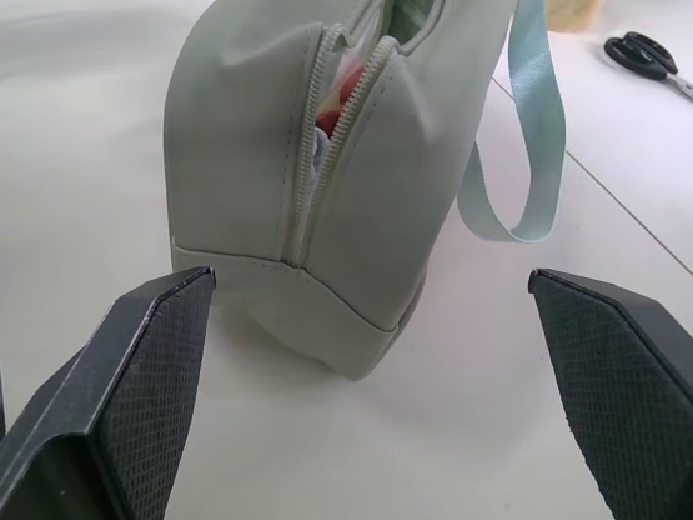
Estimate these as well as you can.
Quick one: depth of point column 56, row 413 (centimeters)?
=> 5.7 cm
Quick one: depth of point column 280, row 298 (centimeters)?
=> 17.4 cm
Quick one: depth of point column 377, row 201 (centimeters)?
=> 14.5 cm
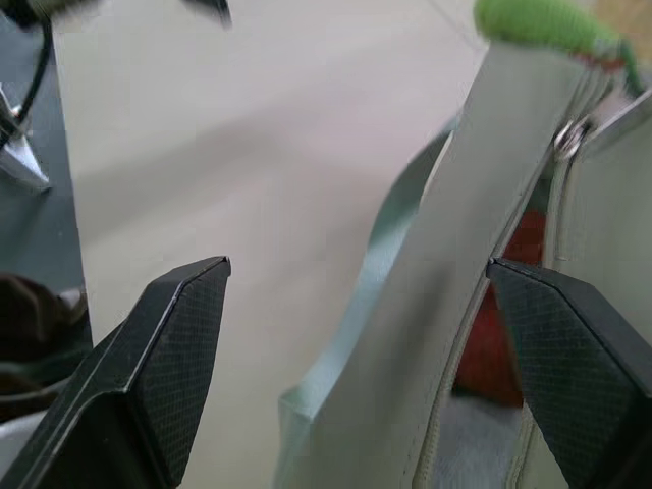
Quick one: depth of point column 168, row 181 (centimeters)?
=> 32.1 cm
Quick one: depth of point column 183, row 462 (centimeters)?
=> 6.8 cm
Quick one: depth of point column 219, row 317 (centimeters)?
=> 9.1 cm
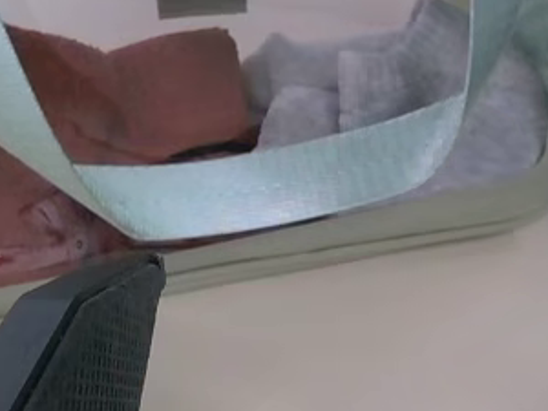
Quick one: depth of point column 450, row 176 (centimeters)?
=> 24.6 cm
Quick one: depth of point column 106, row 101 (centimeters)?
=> 24.0 cm
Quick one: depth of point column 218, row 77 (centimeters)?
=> 26.1 cm
